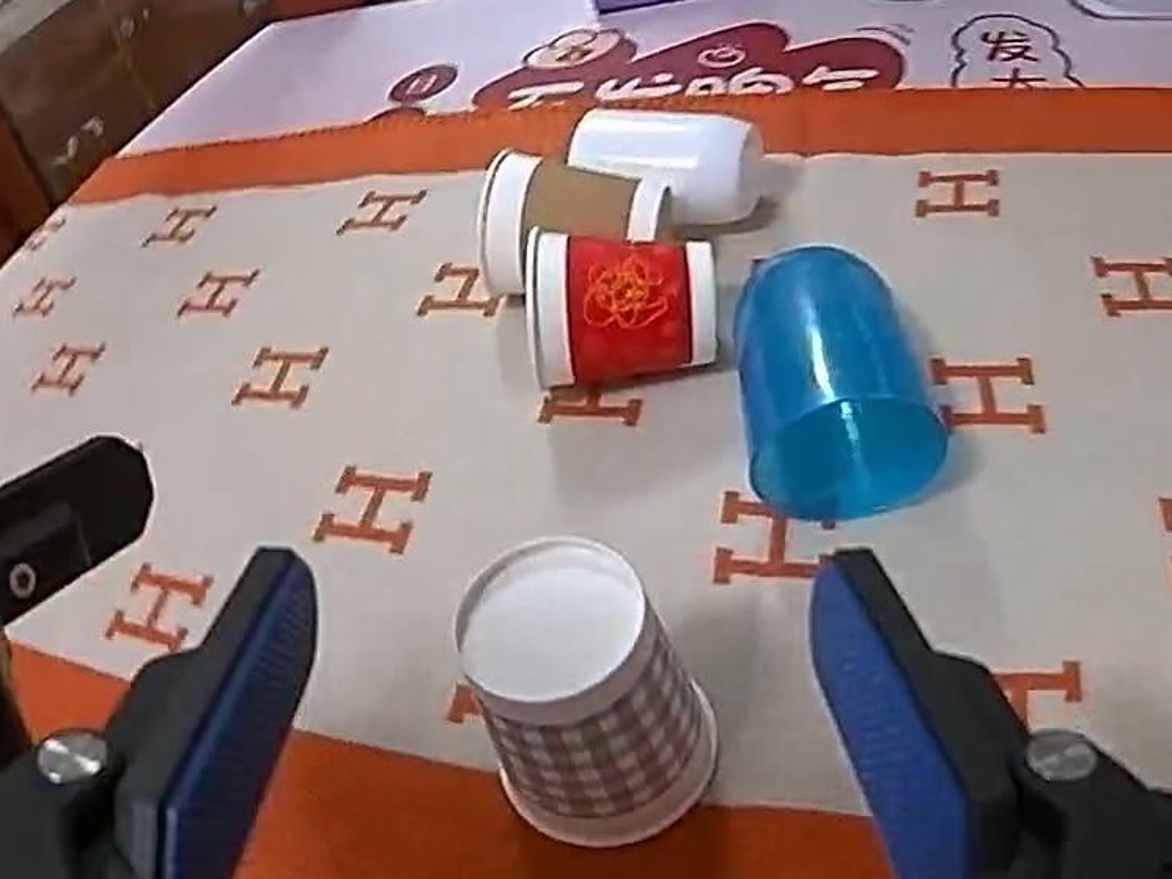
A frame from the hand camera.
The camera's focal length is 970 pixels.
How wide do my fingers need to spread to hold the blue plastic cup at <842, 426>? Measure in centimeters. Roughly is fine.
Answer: ~7 centimeters
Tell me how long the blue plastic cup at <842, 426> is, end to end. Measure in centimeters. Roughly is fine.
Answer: ~11 centimeters
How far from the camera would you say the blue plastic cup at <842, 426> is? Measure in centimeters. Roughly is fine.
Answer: ~34 centimeters
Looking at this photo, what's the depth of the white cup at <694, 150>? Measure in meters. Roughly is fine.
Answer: ~0.48 meters
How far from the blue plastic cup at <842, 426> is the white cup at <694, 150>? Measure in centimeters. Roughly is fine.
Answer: ~19 centimeters
